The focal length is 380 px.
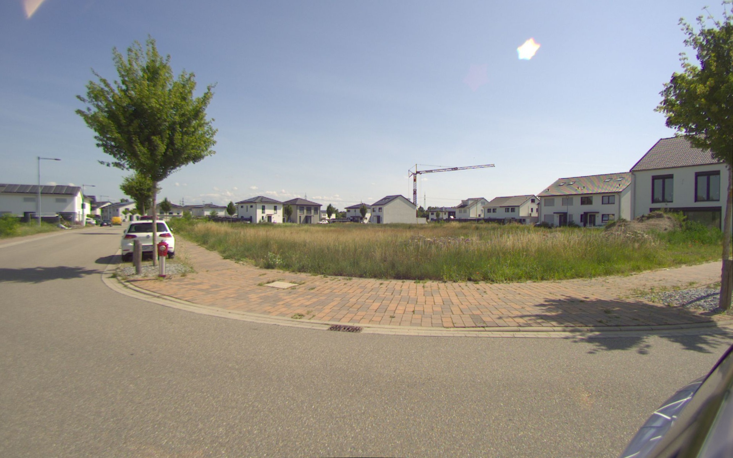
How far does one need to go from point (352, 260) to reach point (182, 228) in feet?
83.1

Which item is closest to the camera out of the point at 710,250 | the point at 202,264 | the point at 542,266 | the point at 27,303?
the point at 27,303

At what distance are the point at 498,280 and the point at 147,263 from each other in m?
11.3

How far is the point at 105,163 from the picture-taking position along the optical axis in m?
11.4

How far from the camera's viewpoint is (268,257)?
11.6 metres

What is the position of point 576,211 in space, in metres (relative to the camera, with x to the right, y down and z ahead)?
(36.83, -2.16, 65.02)

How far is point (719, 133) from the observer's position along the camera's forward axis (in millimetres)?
7320

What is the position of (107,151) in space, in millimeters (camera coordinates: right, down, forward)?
(-7249, -2011, 10823)

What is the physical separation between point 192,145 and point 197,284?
14.7 ft

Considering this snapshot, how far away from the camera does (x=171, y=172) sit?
37.6ft

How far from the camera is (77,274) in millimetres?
10633

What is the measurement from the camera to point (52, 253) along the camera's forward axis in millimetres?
15921

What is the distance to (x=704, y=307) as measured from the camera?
6644 millimetres

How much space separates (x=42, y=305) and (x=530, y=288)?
9.47 metres

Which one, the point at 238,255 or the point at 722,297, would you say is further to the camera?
the point at 238,255

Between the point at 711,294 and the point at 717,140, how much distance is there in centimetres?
285

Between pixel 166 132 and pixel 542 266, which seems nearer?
pixel 542 266

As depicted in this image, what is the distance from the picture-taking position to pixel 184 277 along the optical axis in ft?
32.8

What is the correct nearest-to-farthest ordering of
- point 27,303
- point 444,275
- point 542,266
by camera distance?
point 27,303 → point 444,275 → point 542,266

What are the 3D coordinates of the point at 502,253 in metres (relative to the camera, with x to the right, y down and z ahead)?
(3.93, 0.79, 10.60)

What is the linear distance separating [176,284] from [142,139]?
457 centimetres

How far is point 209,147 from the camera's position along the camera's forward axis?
12.8 metres

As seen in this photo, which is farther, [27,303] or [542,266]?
[542,266]
